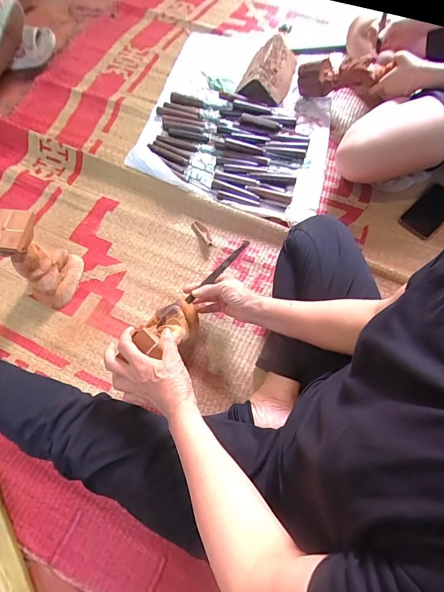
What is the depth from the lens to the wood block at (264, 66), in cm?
93.7
